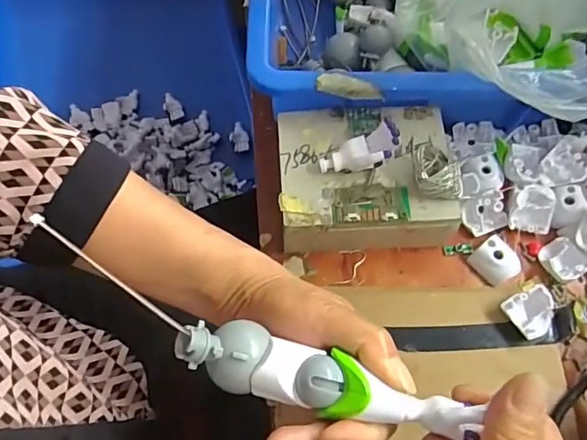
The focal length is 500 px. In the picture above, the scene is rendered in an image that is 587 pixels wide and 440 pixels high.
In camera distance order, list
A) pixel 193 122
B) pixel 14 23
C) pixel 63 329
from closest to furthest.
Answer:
pixel 63 329
pixel 193 122
pixel 14 23

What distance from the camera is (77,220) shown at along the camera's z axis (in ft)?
0.903

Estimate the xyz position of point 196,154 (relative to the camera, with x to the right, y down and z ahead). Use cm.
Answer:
(-14.7, -9.9, 74.7)

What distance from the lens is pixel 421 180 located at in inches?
12.90

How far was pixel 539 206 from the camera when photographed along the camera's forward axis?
36.7cm

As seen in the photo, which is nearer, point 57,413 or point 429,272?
point 57,413

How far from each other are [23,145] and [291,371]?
7.25 inches

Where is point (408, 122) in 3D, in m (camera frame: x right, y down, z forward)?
(0.084, -0.072, 0.365)

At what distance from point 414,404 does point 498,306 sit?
0.476 ft

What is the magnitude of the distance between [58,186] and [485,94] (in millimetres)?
285

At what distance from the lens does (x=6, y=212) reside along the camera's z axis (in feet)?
0.886

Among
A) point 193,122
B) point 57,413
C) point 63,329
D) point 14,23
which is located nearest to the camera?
point 57,413

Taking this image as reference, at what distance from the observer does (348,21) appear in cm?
43.7

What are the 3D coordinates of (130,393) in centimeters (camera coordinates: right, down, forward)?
(-11.9, 12.6, 36.1)

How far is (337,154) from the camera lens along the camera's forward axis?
0.339 metres

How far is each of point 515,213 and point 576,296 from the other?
74mm

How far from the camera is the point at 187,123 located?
755 mm

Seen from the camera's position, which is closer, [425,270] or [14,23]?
[425,270]

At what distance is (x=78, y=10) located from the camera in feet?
3.047

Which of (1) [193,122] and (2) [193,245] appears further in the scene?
(1) [193,122]

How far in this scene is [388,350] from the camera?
0.241 m

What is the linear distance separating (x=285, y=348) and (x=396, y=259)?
15.5cm

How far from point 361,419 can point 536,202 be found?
22.9cm
